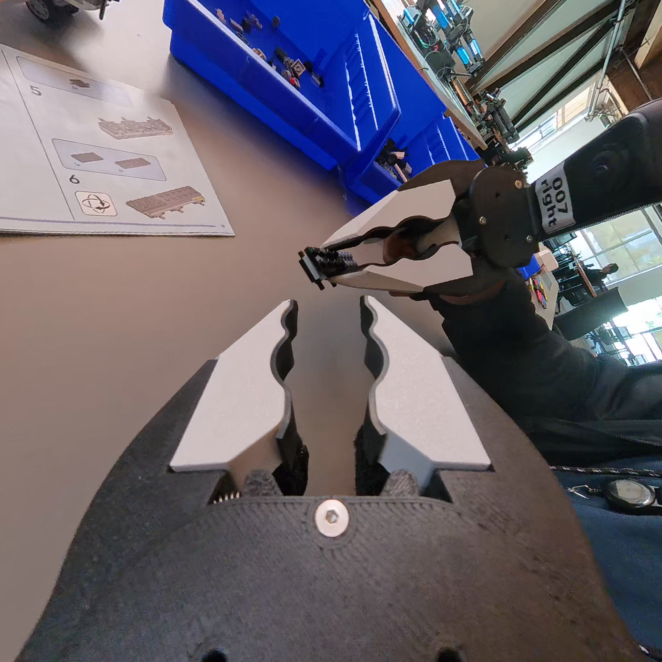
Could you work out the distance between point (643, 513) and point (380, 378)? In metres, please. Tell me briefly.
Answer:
roughly 0.288 m
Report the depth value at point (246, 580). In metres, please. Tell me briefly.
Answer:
Estimated at 0.043 m.
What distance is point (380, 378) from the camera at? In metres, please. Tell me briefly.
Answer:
Close to 0.086 m.
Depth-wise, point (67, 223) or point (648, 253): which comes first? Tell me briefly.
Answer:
Point (67, 223) is in front.
